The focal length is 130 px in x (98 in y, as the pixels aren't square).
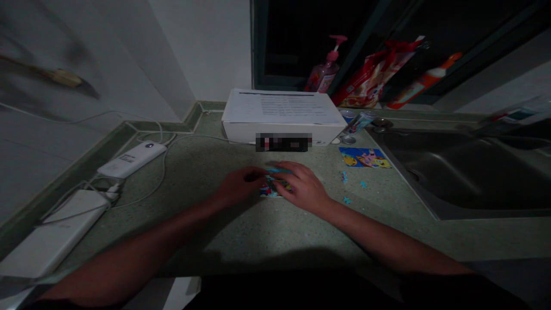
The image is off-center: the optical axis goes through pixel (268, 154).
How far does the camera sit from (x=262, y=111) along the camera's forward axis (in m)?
0.380

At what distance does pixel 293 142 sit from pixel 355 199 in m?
0.260

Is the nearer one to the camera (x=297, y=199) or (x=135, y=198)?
(x=297, y=199)

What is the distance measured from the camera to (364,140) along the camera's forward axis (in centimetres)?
51.2

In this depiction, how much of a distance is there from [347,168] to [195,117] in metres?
0.581

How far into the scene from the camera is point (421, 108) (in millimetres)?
658

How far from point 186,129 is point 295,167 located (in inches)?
15.73

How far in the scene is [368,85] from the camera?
474mm

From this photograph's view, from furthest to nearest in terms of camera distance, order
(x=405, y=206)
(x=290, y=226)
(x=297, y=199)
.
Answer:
(x=405, y=206)
(x=290, y=226)
(x=297, y=199)

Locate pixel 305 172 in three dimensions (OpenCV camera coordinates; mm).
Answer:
(77, 50, 279)

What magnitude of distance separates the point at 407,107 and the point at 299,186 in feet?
2.730

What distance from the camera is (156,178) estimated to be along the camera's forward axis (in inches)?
13.87

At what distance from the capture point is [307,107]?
41.4cm

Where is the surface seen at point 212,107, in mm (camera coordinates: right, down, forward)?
(-230, -254, 548)

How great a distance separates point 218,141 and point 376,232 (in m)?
0.488

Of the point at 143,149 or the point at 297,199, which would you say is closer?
the point at 297,199

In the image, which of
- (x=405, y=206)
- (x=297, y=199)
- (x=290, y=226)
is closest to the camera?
(x=297, y=199)

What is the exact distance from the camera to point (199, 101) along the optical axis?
1.721ft

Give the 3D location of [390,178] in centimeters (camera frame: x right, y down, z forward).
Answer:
(37.4, 9.8, 40.5)

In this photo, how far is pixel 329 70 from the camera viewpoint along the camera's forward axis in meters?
0.451

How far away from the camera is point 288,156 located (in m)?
0.431

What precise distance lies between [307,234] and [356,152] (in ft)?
1.222
